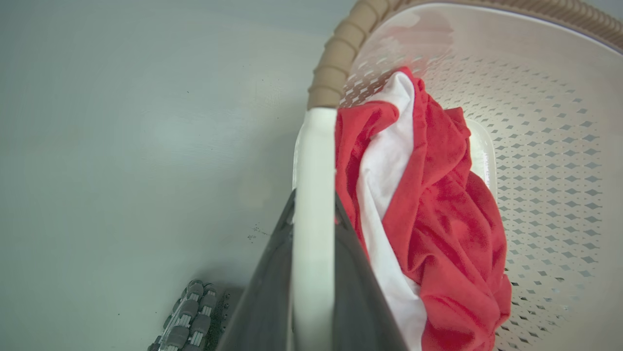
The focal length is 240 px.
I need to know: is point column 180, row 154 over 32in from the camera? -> No.
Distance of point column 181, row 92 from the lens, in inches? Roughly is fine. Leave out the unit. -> 13
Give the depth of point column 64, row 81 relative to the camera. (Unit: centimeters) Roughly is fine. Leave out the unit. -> 29
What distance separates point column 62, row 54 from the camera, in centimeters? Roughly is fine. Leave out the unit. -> 28
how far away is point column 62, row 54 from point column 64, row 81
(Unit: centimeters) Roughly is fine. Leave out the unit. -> 3
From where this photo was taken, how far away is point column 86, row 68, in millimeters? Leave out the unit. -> 292
